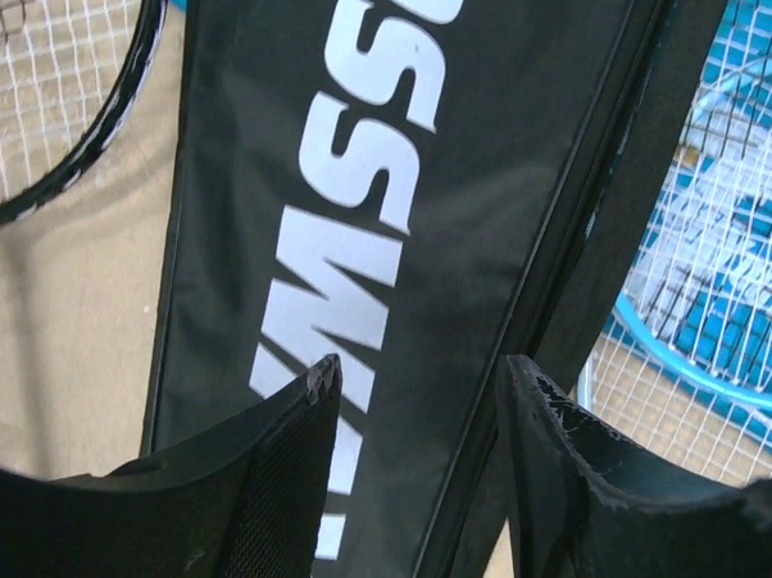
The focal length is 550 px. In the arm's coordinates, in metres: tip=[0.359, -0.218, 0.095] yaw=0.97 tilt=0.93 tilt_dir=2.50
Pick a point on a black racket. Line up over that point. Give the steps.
Black racket: pixel (33, 33)
Spot straight below the gripper: (429, 357)
Error right in the image ≈ -0.161 m
Error up in the image ≈ 0.129 m
Image right, in the arm's axes = (cos(yaw), sin(yaw)) = (cos(0.97), sin(0.97)) = (0.565, 0.825)
Image up, in the arm's axes = (-sin(yaw), cos(yaw)) = (-0.825, 0.565)
Move = error right × image right + error up × image up = -0.161 × (0.565, 0.825) + 0.129 × (-0.825, 0.565) = (-0.197, -0.060) m
New position = tip + move = (0.359, -0.218) + (-0.197, -0.060) = (0.162, -0.278) m
Length of the move = √((-0.197)² + (-0.060)²) = 0.206 m
Already lined up (within 0.02 m)? 0.206 ≥ 0.02, so no
